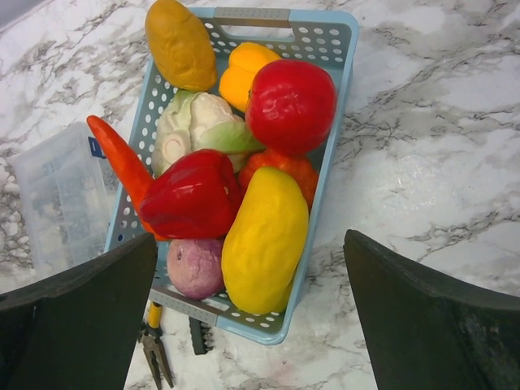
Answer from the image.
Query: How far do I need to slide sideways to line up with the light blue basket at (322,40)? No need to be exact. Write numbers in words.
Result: Right seven centimetres
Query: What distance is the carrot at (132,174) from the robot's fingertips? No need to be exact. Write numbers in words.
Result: Twenty-one centimetres
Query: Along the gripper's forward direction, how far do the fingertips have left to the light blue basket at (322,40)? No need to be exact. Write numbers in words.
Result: Twenty-three centimetres
